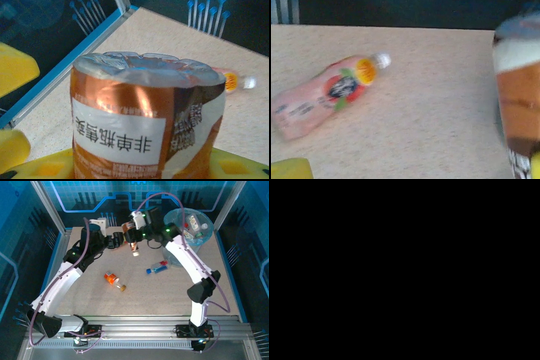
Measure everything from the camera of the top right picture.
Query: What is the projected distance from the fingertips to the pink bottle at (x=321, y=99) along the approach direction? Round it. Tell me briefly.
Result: Roughly 29cm ahead of the tips.
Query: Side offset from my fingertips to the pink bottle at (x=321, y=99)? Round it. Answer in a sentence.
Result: It comes to 16cm left.
